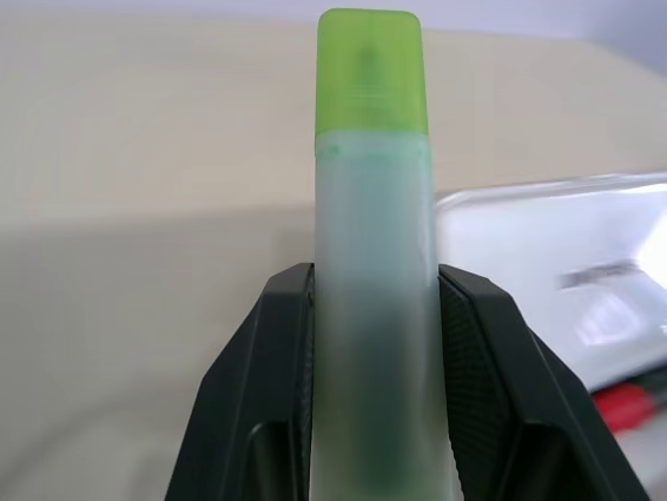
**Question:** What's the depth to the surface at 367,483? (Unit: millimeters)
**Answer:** About 82 mm.

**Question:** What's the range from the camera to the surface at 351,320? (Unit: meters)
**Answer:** About 0.086 m.

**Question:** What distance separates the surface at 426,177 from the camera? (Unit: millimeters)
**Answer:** About 94 mm.

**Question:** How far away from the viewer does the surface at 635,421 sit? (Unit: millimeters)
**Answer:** About 198 mm.

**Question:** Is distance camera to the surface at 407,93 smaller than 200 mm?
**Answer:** Yes.

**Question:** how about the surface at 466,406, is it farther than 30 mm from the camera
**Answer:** Yes.

